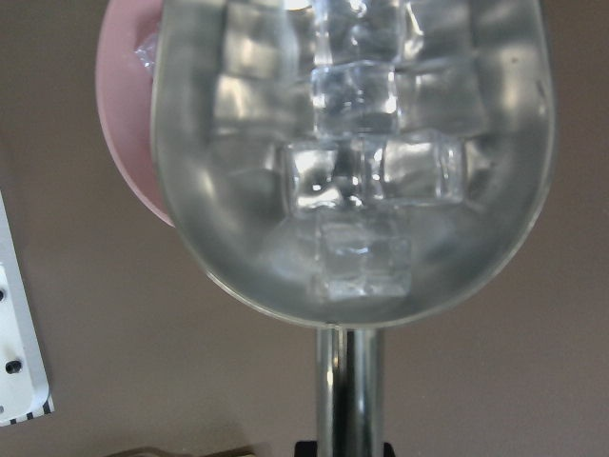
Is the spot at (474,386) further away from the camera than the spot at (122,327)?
No
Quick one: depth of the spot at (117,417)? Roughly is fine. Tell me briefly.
Estimated at 35cm.
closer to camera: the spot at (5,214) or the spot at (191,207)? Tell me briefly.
The spot at (191,207), by the look of it.
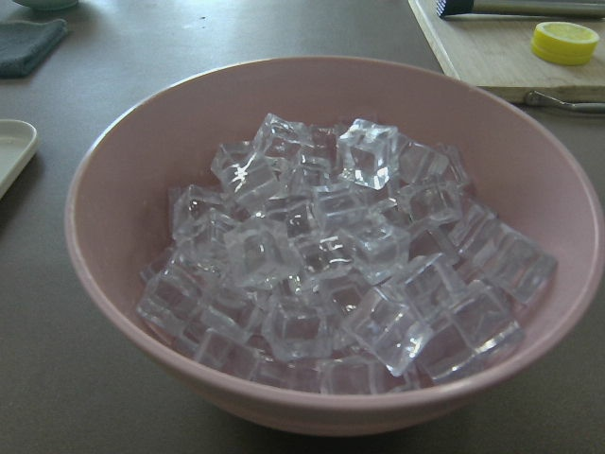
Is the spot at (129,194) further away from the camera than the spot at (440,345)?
Yes
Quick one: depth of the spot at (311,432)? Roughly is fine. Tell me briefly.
Estimated at 14cm.
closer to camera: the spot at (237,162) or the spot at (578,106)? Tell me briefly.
The spot at (237,162), by the look of it.
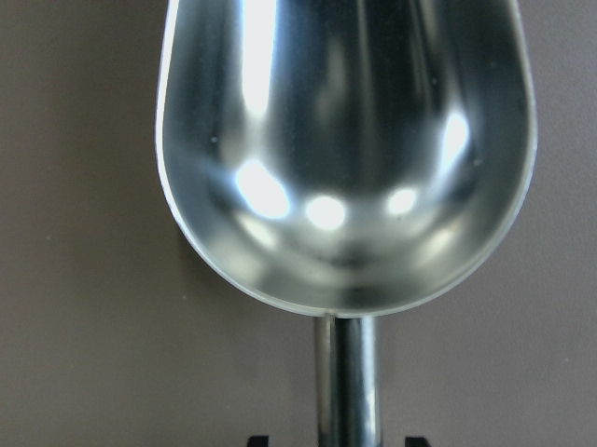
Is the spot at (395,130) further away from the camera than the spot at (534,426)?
No
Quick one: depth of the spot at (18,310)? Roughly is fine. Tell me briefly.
Estimated at 17cm.
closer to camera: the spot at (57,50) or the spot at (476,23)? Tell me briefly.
The spot at (476,23), by the look of it.
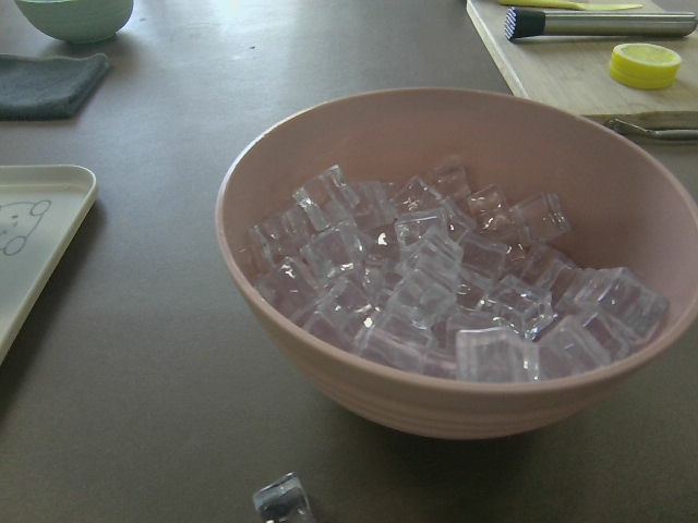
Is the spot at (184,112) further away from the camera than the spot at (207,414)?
Yes
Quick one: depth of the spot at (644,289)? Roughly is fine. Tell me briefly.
Estimated at 20cm.
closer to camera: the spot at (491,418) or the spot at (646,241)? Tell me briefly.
The spot at (491,418), by the look of it.
